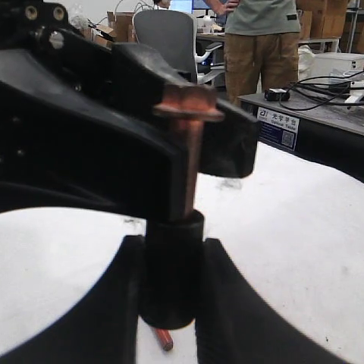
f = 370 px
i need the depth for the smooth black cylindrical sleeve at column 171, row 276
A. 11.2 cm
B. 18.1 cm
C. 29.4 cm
A.

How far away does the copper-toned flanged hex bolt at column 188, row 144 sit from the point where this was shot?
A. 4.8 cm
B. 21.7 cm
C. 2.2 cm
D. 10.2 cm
D.

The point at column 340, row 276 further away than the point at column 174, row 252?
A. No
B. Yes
B.

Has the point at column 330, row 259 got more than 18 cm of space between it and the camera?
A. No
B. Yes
B.

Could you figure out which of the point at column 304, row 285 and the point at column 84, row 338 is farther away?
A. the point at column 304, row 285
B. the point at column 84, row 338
A.

